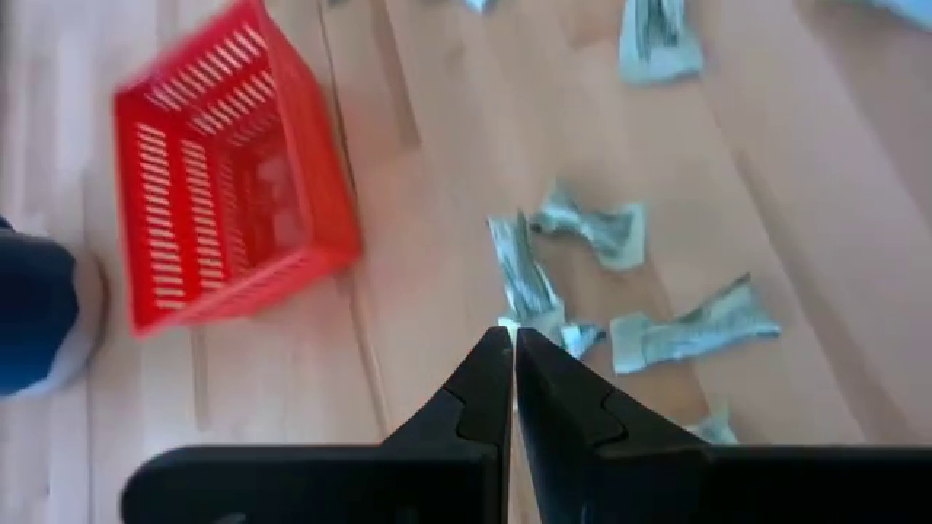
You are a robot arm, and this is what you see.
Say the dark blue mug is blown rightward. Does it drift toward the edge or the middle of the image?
the middle

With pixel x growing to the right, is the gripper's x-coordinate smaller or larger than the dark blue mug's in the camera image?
larger

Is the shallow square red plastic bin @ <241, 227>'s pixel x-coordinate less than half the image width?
yes

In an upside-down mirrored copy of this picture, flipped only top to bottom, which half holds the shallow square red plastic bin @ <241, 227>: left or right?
left

